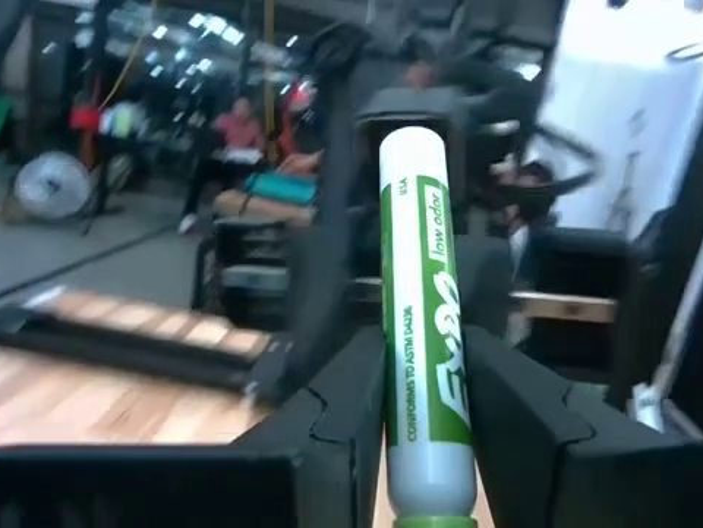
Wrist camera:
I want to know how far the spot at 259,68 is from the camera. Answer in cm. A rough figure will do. 372cm, roughly.
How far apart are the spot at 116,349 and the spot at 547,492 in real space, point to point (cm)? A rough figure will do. Best guess: 58cm.
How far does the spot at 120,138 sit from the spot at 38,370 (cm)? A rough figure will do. I get 392cm.
